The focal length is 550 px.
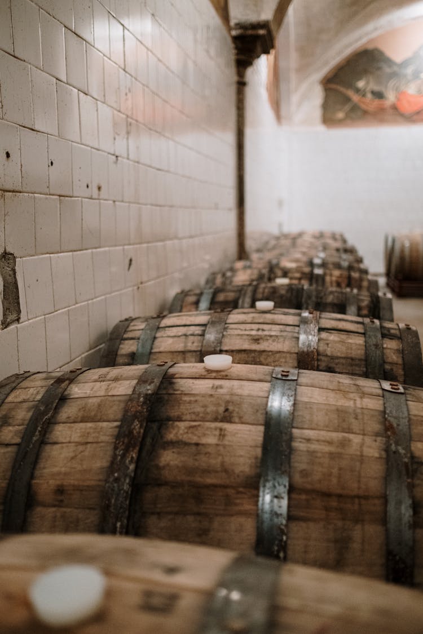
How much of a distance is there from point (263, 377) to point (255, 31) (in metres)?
5.60

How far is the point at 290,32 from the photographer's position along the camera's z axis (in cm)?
1151

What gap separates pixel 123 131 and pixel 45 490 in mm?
2279

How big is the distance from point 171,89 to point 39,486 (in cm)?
337

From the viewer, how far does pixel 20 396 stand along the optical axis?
1836mm

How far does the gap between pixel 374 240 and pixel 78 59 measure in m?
12.3

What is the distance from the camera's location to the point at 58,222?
8.26 feet

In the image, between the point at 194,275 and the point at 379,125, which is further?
the point at 379,125

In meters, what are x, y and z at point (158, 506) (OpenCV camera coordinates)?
(-0.14, 0.51, 1.48)

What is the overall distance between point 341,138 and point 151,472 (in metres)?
13.6

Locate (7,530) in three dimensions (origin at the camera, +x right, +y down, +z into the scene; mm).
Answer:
(-551, 578, 1499)

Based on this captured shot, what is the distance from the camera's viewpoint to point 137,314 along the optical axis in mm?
3590

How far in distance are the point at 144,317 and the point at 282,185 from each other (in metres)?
11.2

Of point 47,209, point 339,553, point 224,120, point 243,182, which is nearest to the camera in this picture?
point 339,553

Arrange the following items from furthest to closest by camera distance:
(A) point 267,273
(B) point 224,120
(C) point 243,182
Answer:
(C) point 243,182 → (B) point 224,120 → (A) point 267,273

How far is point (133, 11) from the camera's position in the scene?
3285mm

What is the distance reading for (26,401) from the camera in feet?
5.91

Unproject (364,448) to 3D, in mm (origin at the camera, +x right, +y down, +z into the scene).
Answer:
(421, 363, 1524)

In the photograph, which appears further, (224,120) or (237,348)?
(224,120)

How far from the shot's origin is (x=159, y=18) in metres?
3.78

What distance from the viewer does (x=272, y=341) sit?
2.63m

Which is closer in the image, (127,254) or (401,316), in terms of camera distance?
(127,254)

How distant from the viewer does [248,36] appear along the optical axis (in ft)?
20.7
